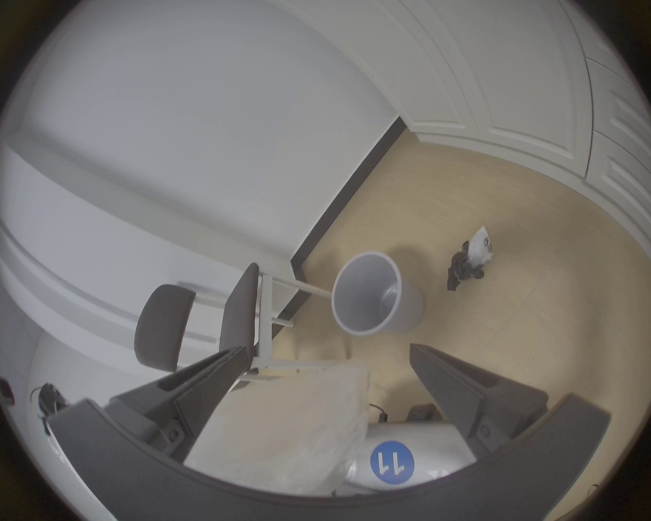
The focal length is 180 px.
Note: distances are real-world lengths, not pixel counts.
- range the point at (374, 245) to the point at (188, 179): 986 millimeters
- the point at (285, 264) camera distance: 1120 millimeters
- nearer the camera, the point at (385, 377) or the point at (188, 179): the point at (385, 377)
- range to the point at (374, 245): 795 millimeters
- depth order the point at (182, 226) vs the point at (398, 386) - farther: the point at (182, 226)
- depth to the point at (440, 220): 578 millimeters
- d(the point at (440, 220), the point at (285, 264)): 895 millimeters
